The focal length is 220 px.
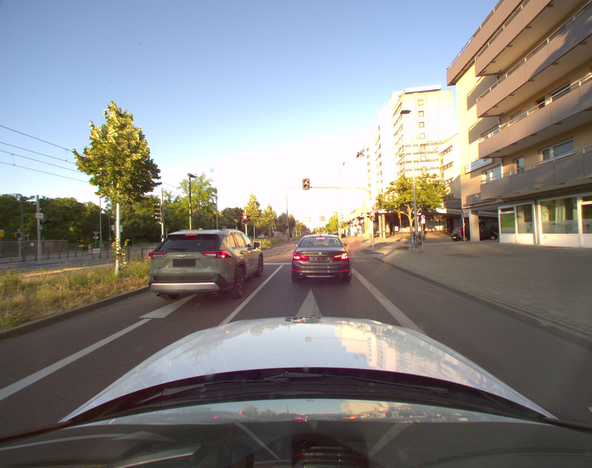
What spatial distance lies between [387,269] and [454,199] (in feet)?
136

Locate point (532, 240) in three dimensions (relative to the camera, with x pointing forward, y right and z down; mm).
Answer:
(13379, 14043, 447)

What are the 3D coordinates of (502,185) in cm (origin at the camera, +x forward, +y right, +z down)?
(1317, 1204, -278)

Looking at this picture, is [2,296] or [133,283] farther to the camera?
[133,283]

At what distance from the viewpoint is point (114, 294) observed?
5.36 m

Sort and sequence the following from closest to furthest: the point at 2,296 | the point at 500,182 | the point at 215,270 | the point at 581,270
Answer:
the point at 215,270
the point at 2,296
the point at 581,270
the point at 500,182

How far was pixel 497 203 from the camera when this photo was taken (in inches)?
621

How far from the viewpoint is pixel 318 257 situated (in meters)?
6.26

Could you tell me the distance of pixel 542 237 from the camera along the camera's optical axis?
1274cm

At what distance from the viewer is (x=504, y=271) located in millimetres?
6724

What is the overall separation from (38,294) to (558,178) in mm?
19188

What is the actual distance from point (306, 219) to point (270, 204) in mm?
40383

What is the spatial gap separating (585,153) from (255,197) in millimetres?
26010

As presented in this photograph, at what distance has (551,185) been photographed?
1075cm

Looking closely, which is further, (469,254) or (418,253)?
(418,253)

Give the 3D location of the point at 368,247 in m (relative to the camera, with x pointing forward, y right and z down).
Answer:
(21.33, 6.54, 1.42)

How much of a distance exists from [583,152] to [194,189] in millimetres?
71939

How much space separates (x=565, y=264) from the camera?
712 cm

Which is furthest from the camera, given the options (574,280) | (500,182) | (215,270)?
(500,182)

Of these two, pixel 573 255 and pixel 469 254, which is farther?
pixel 469 254

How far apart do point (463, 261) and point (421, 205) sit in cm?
2635

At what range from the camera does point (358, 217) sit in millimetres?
56221

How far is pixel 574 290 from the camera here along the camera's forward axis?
4.53m
